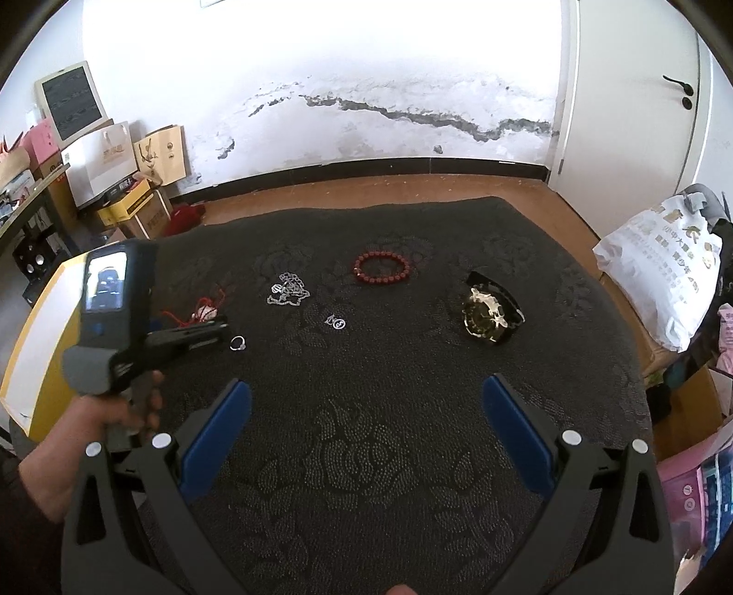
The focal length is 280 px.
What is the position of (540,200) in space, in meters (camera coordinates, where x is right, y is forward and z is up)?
(1.007, 1.346, 0.565)

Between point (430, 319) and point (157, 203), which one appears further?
point (157, 203)

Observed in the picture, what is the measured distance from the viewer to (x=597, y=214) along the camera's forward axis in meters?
1.08

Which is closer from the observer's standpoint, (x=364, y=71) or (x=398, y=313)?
(x=398, y=313)

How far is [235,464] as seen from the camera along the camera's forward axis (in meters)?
0.21

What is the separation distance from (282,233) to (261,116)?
1.28 m

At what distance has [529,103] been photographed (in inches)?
45.75

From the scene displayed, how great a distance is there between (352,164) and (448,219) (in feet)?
4.13

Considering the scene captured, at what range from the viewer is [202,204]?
62.05 inches

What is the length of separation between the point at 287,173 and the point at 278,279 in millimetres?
1392

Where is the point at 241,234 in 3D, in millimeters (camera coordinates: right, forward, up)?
(-216, 449, 109)

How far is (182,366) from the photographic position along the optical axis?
279 millimetres

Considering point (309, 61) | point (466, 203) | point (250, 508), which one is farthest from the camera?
point (309, 61)

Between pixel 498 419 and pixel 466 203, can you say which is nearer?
pixel 498 419

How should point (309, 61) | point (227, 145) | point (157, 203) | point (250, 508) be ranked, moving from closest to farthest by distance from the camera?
point (250, 508) < point (309, 61) < point (157, 203) < point (227, 145)

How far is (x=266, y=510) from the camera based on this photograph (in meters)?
0.18

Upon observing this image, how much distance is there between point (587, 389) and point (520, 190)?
1566 millimetres

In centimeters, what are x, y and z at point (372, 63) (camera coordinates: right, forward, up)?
(2.7, 107.3, 119.1)

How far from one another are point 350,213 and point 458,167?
1.35m

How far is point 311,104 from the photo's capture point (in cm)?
122.7

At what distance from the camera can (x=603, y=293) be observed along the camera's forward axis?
30.8 centimetres

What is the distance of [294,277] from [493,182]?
156.2 centimetres

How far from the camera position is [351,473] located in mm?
202
